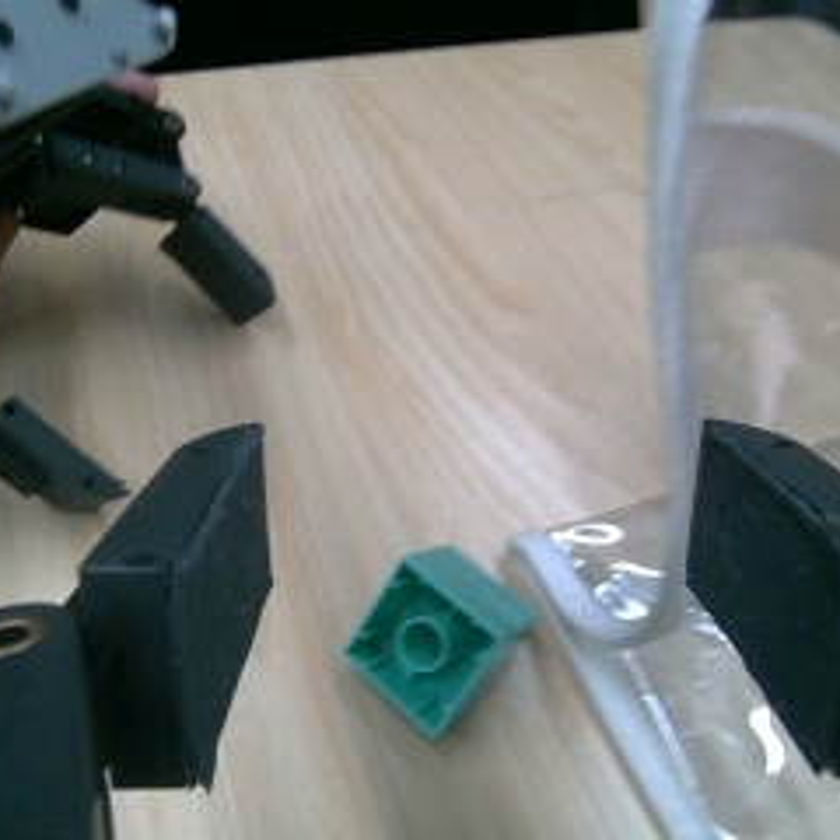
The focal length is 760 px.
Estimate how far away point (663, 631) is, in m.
0.172
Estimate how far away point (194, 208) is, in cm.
25.3
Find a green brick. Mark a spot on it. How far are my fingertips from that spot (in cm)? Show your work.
Where the fingertips would meet: at (478, 465), depth ≈ 11.2 cm
Green brick: at (439, 638), depth ≈ 18.9 cm
Forward = object depth − fingertip depth = 18.9 − 11.2 = 7.7 cm
Right of the fingertips ≈ -0.4 cm
Down from the fingertips ≈ 4.8 cm
Total distance = √(forward² + right² + down²) = √(7.7² + (-0.4)² + 4.8²) = 9.1 cm
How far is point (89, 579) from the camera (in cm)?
6.4
